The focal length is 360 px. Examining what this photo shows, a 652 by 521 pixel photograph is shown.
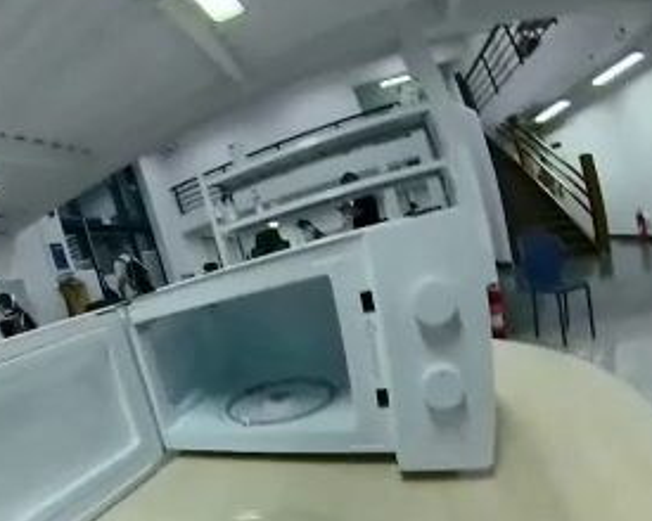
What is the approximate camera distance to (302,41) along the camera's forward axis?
3391 mm

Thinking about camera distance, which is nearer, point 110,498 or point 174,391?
point 110,498

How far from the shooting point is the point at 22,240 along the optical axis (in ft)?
11.69

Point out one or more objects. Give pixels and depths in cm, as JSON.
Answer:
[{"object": "oven floor", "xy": [295, 396], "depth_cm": 55.6}]

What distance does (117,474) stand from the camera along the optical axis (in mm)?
354

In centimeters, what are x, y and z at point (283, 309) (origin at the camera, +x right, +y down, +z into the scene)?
(-7.5, 8.7, 67.0)

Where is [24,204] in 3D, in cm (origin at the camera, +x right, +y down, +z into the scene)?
(-362.5, -97.6, 354.4)

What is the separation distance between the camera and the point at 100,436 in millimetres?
357

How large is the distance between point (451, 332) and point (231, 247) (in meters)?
3.16

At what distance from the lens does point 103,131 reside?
3.24 m

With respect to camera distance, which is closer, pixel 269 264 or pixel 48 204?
pixel 269 264

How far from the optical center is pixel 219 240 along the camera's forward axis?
307.4 centimetres

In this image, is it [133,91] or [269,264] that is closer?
[269,264]

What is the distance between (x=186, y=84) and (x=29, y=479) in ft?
12.01

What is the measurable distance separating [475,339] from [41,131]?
3.69m

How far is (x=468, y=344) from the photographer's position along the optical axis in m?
0.35

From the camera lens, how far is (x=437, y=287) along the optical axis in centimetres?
34.0

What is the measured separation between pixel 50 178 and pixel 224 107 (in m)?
2.08
